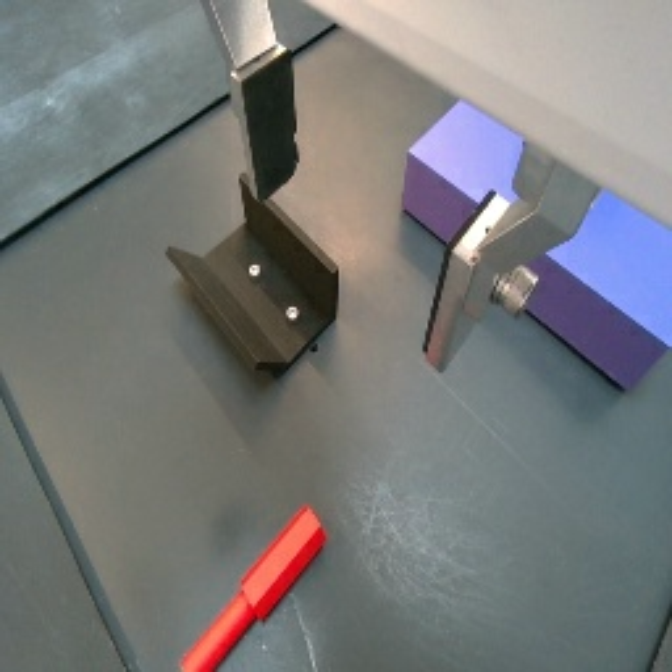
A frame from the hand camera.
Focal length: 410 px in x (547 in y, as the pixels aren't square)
* **the spot at x=129, y=308 rearward offset from the spot at x=510, y=636 (metres):** 0.107
* **camera depth of the spot at x=654, y=452 (metres):** 0.304
* **farther one between the spot at x=458, y=465 and the spot at x=321, y=308:** spot at x=321, y=308
* **the fixture at x=258, y=287 z distance from camera (metres):** 0.362
